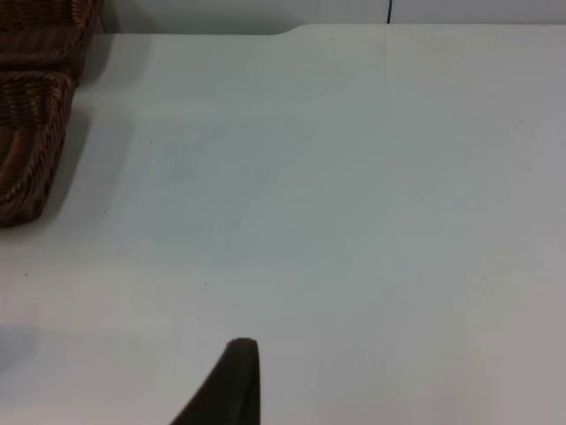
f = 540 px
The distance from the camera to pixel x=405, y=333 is 43.5 cm.
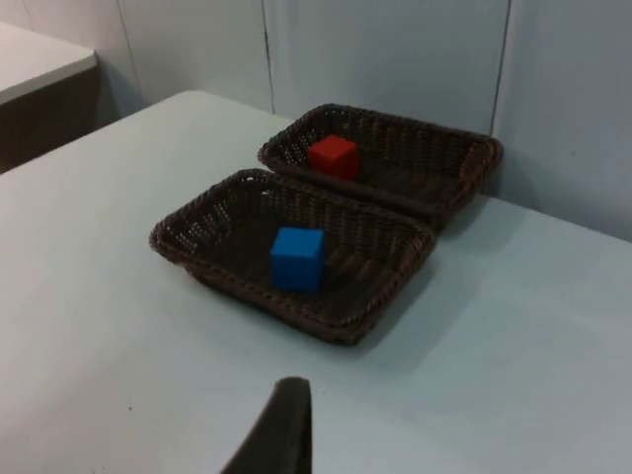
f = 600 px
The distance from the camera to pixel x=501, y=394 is 56.4 cm.
